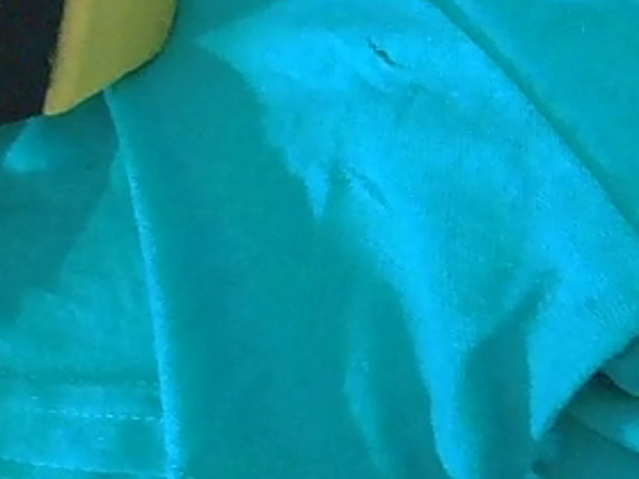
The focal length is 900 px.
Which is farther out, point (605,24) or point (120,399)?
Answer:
Point (120,399)
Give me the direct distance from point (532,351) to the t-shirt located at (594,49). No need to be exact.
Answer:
~0.05m
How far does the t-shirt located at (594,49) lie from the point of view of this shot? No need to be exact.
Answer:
~0.14m
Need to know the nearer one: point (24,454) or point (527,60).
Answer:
Point (527,60)
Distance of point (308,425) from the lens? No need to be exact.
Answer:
~0.15m
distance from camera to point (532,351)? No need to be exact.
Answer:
~0.13m
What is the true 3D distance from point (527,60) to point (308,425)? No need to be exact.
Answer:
~0.07m
